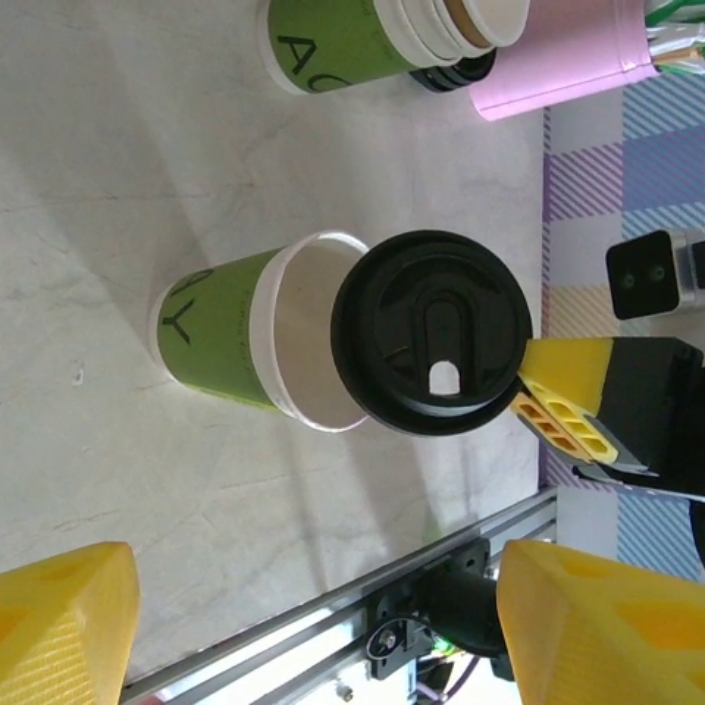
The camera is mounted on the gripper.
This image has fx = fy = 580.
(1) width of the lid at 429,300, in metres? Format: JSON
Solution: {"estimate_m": 0.082}
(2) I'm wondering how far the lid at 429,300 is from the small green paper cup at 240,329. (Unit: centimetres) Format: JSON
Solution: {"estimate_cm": 7.9}
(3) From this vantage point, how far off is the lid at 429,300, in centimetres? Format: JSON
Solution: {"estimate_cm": 23.8}
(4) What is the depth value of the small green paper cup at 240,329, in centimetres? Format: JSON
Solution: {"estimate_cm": 23.9}
